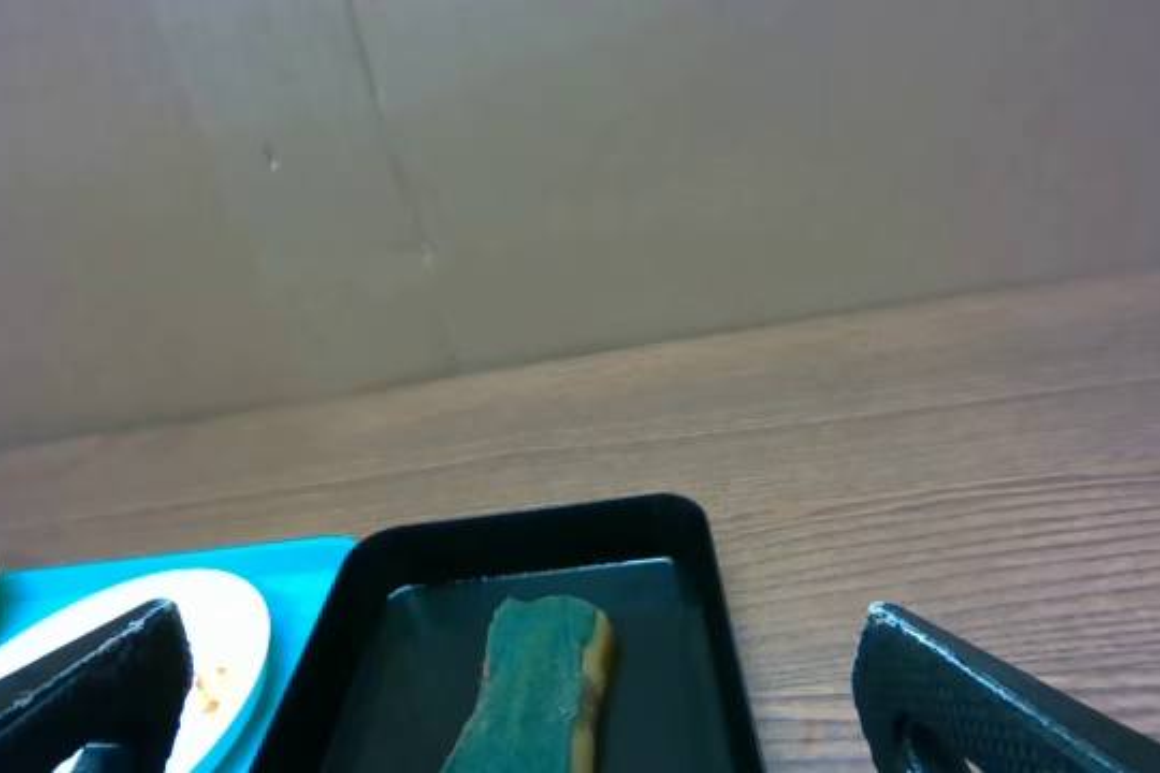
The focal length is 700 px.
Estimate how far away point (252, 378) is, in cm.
68.0
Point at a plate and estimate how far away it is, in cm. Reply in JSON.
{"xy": [220, 604], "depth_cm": 38.9}
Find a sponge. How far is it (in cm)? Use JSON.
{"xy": [551, 640], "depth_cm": 29.8}
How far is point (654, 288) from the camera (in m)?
0.599
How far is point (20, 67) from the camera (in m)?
0.559
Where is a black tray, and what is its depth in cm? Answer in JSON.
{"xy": [379, 698], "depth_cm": 32.1}
